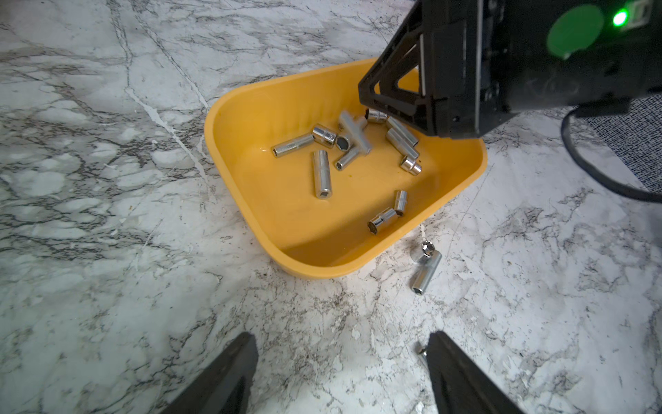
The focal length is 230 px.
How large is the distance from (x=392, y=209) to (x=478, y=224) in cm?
11.7

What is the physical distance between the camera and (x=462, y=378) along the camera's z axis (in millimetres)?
68

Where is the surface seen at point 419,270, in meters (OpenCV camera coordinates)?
(0.078, 0.054, 0.223)

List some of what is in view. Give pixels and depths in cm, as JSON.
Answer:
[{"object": "short socket", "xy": [426, 248], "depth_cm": 21.8}, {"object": "tabletop", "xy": [107, 250], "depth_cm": 16.6}, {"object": "long socket", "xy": [426, 274], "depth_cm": 21.5}]

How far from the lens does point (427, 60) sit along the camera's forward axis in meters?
0.126

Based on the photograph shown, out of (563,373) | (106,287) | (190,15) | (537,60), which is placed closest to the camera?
(537,60)

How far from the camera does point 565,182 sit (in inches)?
13.84

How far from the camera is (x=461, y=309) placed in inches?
8.56

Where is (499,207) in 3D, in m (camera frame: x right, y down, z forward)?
(0.200, -0.003, 0.289)

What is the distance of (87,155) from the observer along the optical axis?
189 millimetres

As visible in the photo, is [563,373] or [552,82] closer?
[552,82]

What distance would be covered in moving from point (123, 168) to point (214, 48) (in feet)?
0.567

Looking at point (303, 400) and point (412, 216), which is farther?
point (412, 216)

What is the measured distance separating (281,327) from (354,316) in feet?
0.190

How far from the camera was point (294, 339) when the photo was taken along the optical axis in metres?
0.173

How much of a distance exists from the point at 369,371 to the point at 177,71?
1.076ft

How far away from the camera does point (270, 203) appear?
21.0 cm

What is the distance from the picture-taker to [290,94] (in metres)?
0.208
